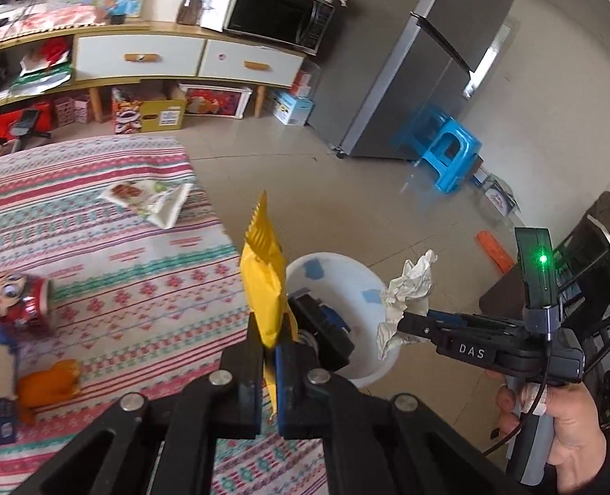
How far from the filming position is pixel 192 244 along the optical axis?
29.9 cm

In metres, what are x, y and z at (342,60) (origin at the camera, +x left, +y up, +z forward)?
(-0.210, 0.893, 1.142)

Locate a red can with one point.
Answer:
(16, 302)

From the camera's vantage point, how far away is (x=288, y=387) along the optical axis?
76 millimetres

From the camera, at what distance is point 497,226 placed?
2.044 meters

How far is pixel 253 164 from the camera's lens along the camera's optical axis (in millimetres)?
1012

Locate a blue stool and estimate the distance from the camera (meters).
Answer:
(449,150), 1.836 meters

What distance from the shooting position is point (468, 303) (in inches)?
41.98

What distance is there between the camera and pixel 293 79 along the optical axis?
1.173m

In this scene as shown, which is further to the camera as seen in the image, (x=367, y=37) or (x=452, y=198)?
(x=452, y=198)

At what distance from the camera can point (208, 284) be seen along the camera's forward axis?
276 mm

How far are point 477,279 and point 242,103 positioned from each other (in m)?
1.418

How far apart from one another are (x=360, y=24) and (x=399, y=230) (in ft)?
3.187

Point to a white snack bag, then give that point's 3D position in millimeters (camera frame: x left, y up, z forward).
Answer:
(147, 196), at (188, 63, 302)

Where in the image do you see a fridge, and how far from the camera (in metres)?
(419, 62), 1.006 metres

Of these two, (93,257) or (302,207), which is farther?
(302,207)

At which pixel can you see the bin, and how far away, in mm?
(341, 274), 417 mm

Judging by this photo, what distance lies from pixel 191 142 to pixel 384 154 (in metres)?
1.043

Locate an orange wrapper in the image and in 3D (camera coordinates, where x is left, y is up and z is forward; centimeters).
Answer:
[50,382], at (18.8, -10.5, 13.0)

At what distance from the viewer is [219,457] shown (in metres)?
0.171

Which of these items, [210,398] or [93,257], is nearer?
[210,398]

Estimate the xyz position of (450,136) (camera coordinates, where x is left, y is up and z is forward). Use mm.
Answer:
(-1060, 782, 1721)

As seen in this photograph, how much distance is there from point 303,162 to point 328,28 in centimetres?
76.0
